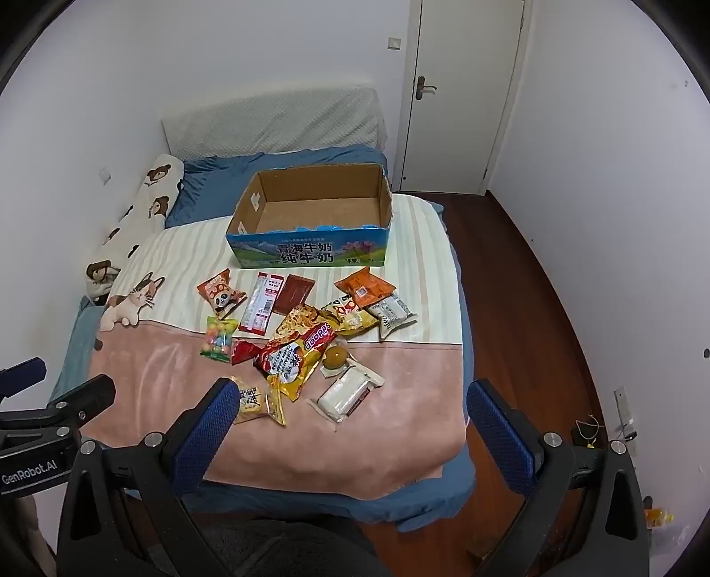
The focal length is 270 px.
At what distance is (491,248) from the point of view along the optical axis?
1.79 m

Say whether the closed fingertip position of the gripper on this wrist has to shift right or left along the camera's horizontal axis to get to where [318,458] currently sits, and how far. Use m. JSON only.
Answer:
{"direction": "left", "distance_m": 0.056}

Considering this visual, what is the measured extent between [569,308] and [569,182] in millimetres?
806

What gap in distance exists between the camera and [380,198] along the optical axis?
26.53 inches

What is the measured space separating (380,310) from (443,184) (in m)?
2.13

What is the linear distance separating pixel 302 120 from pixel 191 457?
6.244ft

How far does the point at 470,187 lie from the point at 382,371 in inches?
92.12

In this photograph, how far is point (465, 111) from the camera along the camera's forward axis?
5.176 feet

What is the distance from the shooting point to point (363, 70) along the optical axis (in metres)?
1.30

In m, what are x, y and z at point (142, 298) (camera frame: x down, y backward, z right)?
(-0.009, -0.537, -0.517)

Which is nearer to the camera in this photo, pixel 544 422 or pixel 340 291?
pixel 340 291

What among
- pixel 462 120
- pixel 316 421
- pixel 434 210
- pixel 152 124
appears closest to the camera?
pixel 316 421

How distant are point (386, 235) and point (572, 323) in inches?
62.06

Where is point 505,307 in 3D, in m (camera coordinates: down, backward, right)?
(0.032, -1.478, 0.933)

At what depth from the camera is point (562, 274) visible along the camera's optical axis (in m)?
1.40

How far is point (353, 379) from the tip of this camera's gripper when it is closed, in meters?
0.33

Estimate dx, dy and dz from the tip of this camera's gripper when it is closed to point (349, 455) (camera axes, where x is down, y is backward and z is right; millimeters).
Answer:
(221, -282, -4)

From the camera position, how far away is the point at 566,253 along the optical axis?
1340mm

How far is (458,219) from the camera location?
6.535 feet

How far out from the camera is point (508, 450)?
7.9 cm

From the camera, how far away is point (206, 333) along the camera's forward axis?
521 millimetres

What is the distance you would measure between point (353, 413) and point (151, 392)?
1.378 feet

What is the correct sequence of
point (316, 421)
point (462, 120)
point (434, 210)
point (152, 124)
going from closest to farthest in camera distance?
point (316, 421), point (434, 210), point (152, 124), point (462, 120)

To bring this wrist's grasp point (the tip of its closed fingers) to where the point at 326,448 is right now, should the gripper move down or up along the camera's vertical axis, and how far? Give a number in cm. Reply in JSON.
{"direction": "down", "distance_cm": 20.9}

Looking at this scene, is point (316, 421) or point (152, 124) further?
point (152, 124)

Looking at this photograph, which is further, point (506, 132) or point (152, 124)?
point (506, 132)

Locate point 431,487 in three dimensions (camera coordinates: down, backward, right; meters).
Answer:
(0.464, -0.554, 0.203)
